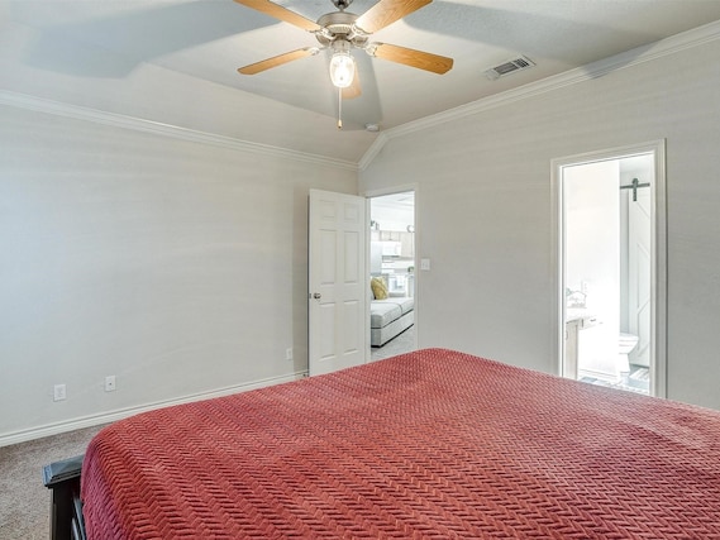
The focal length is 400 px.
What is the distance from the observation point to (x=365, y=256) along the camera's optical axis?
461 centimetres

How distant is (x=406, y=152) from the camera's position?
418 cm

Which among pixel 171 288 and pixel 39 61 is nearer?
pixel 39 61

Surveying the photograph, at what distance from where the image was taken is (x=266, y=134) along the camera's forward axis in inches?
151

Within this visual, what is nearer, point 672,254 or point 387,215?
point 672,254

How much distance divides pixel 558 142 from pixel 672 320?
1.49 m

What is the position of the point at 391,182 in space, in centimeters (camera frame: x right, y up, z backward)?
(35, 95, -436)

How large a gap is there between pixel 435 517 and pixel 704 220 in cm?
256

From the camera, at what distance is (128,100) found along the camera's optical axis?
10.1 feet

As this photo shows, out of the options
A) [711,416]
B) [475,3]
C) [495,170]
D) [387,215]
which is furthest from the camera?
[387,215]

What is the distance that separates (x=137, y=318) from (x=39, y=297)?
63 cm

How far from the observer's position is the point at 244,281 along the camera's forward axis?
152 inches

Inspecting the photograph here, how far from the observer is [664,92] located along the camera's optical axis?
8.18 feet

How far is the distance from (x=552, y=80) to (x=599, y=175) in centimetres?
157

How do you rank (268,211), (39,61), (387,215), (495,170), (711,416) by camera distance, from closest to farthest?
(711,416) < (39,61) < (495,170) < (268,211) < (387,215)

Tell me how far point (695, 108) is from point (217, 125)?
352 cm

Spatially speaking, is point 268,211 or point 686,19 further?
point 268,211

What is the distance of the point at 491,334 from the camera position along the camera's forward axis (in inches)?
133

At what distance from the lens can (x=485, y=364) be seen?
2084 mm

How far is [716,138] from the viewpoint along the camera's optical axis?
2.30m

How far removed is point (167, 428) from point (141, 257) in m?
2.33

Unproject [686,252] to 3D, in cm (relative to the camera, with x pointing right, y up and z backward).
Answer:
(203, 11, -241)

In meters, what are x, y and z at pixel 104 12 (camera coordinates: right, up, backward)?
(-1.39, 1.41, -2.24)
